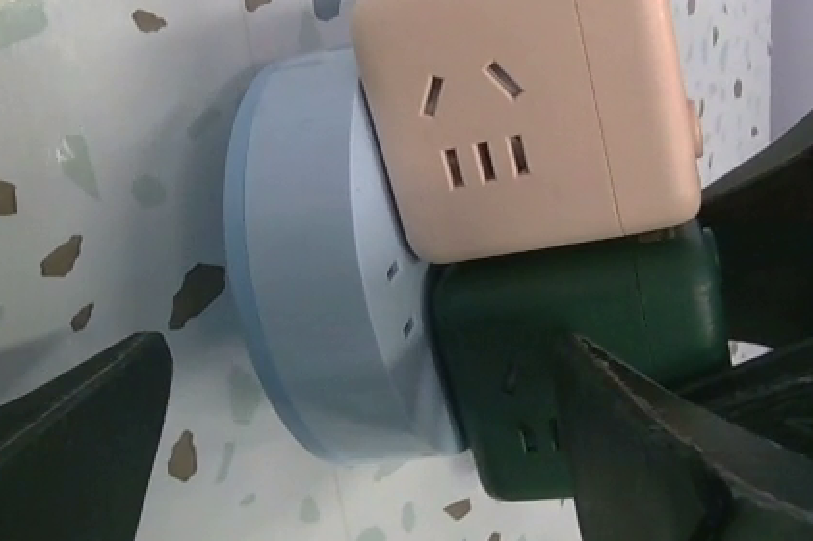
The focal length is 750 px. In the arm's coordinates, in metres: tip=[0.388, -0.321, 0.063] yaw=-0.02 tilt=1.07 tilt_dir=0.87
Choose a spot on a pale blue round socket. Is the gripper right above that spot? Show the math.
Pale blue round socket: pixel (324, 276)
Where the gripper would land: (358, 349)
Offset right in the image ≈ -0.010 m
Offset up in the image ≈ 0.016 m
Image right, in the arm's axes = (cos(yaw), sin(yaw)) = (cos(-0.02), sin(-0.02)) = (1.000, -0.020)
Image up, in the arm's axes = (-sin(yaw), cos(yaw)) = (0.020, 1.000)
Move = offset right × image right + offset up × image up = -0.010 × (1.000, -0.020) + 0.016 × (0.020, 1.000) = (-0.010, 0.016) m
Target = tip + move = (0.388, -0.321) + (-0.010, 0.016) = (0.378, -0.305) m
Distance to move = √((-0.010)² + 0.016²) = 0.019 m
Lined up (within 0.02 m)? 0.019 < 0.02, so yes
